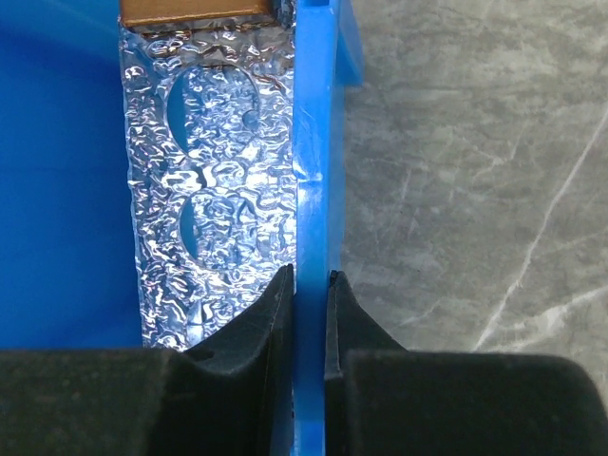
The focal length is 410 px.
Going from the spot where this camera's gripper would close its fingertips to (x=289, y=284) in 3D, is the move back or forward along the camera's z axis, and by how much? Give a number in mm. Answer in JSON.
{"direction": "back", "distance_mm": 25}

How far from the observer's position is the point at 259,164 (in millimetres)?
165

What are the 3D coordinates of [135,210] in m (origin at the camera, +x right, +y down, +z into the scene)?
(-0.070, -0.007, 0.176)

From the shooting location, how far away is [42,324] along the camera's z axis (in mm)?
194

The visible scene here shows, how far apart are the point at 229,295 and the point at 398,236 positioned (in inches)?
3.96

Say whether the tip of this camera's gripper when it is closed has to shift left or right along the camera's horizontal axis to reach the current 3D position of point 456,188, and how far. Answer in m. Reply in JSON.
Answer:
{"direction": "right", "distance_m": 0.078}

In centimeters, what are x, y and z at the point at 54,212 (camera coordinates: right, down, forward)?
(-11.6, -0.7, 19.8)

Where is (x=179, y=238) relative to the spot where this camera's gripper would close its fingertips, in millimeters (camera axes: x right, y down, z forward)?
(-56, -13, 26)

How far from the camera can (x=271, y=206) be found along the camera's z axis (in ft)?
0.55

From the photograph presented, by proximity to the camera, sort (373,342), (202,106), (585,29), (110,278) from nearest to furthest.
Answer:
(373,342) → (202,106) → (585,29) → (110,278)

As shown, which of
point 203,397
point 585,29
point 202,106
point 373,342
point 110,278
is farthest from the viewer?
point 110,278

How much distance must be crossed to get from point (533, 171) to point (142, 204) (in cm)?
19.0

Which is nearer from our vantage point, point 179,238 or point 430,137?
point 179,238

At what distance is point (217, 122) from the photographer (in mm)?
165

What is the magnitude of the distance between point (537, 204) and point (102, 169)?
23.3 cm

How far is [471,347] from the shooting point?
8.91 inches

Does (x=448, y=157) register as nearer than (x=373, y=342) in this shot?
No

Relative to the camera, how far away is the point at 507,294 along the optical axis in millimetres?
218

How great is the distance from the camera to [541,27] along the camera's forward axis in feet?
0.64

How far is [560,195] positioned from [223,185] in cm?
16.9

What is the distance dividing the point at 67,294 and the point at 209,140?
11.0 cm

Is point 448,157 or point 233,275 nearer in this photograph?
point 233,275

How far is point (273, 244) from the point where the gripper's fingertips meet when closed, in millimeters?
28

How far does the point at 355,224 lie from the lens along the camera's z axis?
0.23 metres

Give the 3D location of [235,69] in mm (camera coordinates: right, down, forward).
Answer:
(-26, -61, 160)

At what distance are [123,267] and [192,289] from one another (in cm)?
9.0

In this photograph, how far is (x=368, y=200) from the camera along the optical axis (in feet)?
0.75
